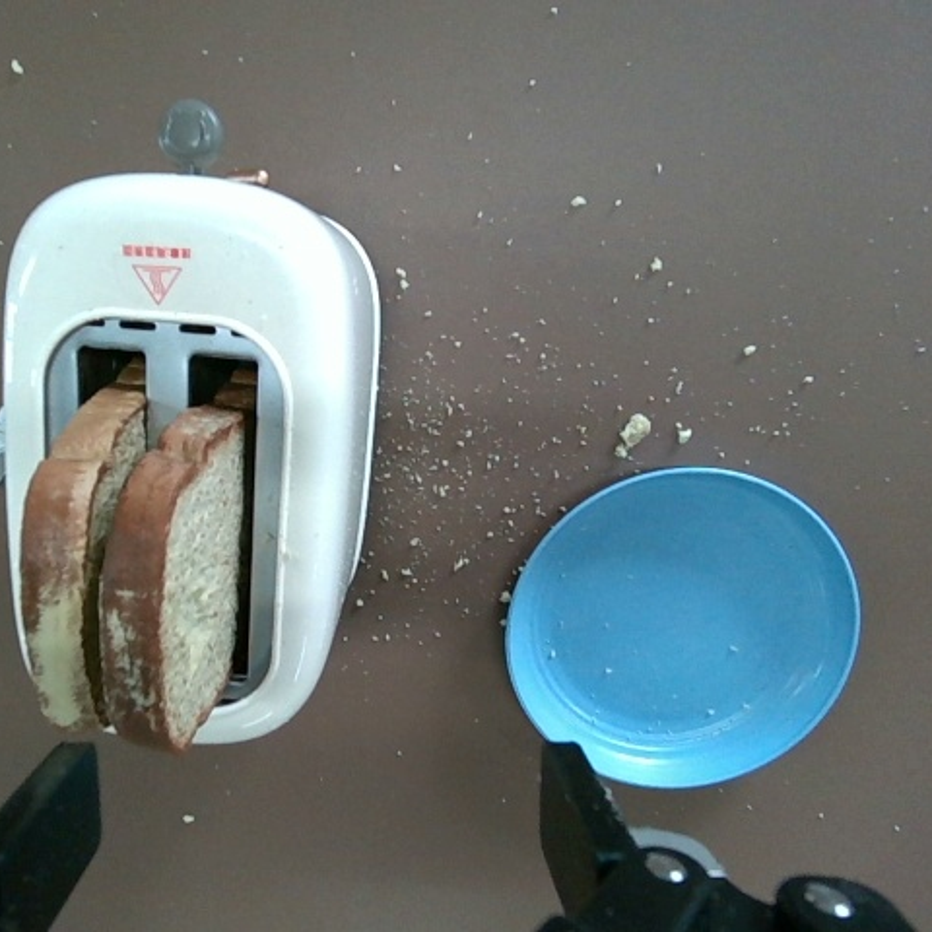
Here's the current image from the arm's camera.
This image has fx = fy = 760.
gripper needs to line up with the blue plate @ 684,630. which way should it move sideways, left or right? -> Right.
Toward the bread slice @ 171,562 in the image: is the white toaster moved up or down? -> Down.
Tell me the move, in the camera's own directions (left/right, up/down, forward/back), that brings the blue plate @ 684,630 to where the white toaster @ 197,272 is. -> Left: 247 millimetres, up: 162 millimetres, back: 188 millimetres.
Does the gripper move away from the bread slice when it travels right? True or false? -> True.
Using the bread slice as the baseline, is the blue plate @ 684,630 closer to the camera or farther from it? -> Farther.
